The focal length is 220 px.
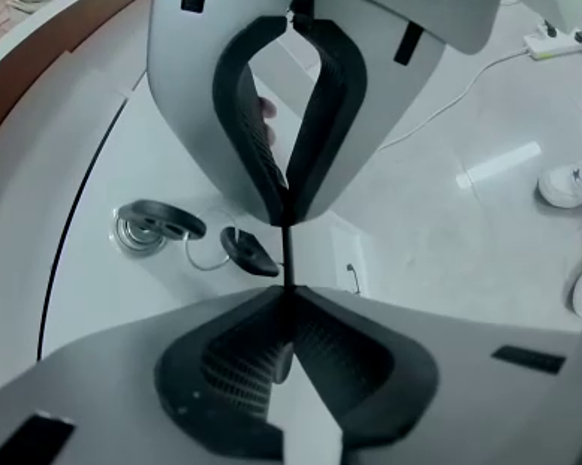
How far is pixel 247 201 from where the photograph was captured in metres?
0.13

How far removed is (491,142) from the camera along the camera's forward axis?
505mm

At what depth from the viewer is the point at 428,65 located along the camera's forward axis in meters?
0.08

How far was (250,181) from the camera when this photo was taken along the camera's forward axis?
12.1cm

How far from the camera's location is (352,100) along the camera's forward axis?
9.6 cm

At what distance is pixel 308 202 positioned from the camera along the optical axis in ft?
0.44

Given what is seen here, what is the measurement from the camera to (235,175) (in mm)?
118

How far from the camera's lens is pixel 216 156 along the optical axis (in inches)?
4.26
